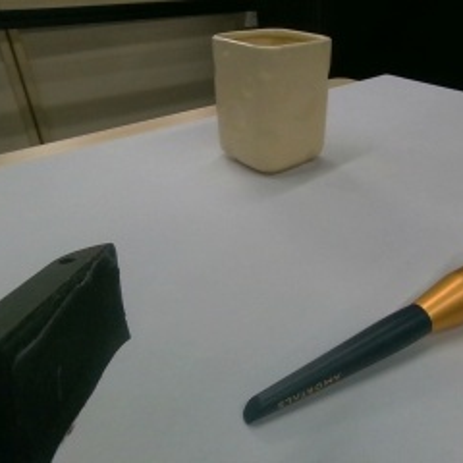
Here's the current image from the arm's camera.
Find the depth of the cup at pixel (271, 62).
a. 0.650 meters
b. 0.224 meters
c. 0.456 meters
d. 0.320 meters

d. 0.320 meters

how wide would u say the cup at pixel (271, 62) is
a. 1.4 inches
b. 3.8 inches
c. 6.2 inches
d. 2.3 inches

b. 3.8 inches

